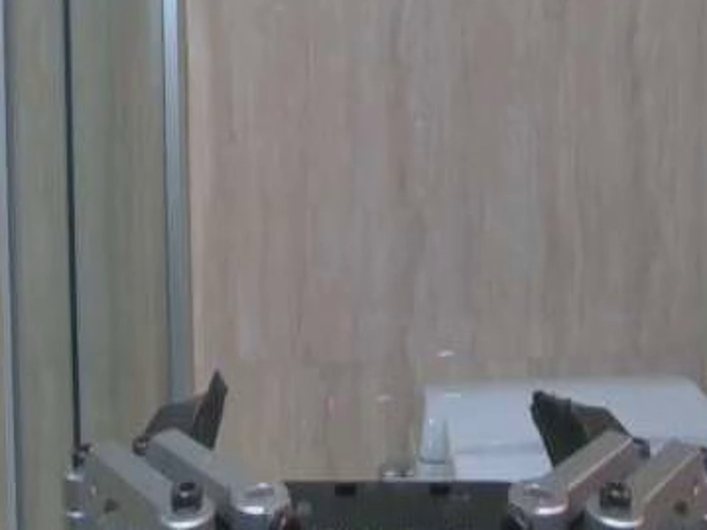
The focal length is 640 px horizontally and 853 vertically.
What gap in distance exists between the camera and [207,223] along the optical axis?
105.1 centimetres

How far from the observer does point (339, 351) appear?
1.065 meters

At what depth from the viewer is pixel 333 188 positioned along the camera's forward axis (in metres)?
1.047

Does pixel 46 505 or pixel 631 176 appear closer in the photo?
pixel 46 505

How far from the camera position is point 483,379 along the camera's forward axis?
3.529ft

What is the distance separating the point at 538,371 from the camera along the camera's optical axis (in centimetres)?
107.3

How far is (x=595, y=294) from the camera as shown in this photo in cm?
106.9

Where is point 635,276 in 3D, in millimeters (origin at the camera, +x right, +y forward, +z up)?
(469, 1067, -14)

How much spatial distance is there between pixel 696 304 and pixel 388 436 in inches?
21.27

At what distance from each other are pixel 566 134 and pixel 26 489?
849 mm

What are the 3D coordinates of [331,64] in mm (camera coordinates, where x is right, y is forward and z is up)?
(-36, 1030, 245)

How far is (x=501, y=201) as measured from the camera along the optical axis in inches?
41.47

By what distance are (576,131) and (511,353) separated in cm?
29.6

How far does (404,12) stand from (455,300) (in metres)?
0.363

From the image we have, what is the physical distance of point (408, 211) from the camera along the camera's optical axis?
105.2 cm

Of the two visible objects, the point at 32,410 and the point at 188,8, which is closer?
the point at 32,410

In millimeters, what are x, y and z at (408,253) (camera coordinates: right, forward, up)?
(90, 1057, 16)

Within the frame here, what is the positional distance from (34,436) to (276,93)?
1.787 ft

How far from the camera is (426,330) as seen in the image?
1067 mm

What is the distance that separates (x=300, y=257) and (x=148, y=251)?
0.777 ft
